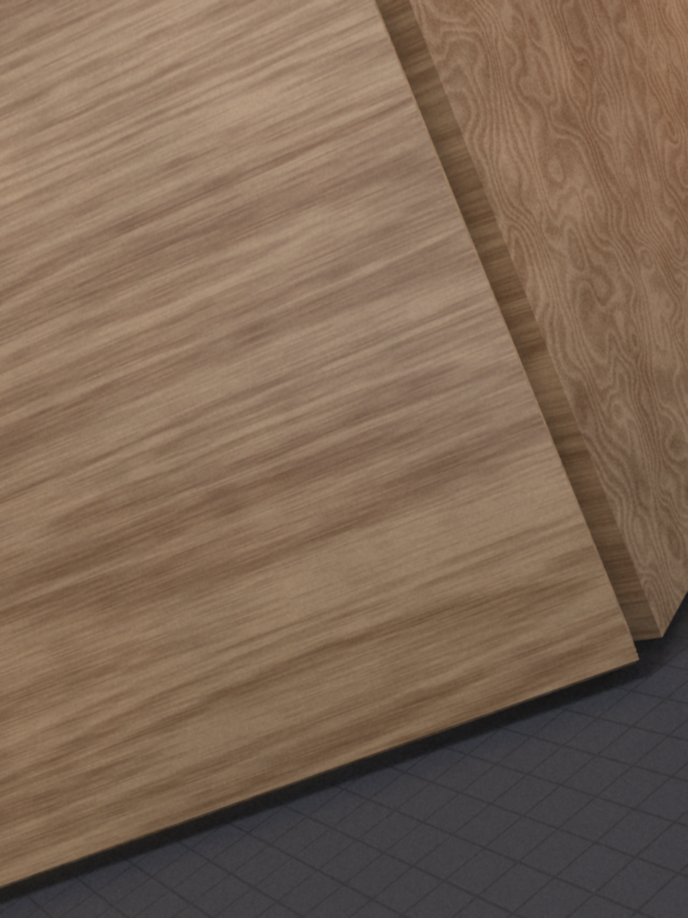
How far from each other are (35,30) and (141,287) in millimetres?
49

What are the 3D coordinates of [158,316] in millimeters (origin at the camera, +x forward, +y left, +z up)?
(262, 35, 27)

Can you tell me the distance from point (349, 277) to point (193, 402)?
39 mm

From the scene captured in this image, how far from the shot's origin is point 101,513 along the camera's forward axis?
0.899ft

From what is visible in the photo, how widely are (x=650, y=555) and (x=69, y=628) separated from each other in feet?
0.400

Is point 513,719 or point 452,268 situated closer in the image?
point 452,268

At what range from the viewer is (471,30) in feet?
0.893

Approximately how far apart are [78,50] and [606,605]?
0.145 metres

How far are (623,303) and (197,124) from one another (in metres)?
0.107

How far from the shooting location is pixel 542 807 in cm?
24.9

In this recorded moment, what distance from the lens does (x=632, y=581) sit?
0.285m

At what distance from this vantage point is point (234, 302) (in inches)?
10.24

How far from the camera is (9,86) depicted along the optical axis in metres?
0.251

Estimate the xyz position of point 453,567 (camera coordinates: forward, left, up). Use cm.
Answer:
(27.2, -2.2, -2.1)

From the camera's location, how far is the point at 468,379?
0.261 metres

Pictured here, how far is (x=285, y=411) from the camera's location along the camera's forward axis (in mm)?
266

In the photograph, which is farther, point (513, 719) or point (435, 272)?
point (513, 719)

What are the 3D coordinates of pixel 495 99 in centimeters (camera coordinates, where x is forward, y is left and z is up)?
(27.5, -3.0, 7.1)

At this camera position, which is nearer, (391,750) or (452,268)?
(452,268)

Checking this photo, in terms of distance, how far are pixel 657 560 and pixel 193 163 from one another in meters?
0.127

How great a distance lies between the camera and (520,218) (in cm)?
27.3
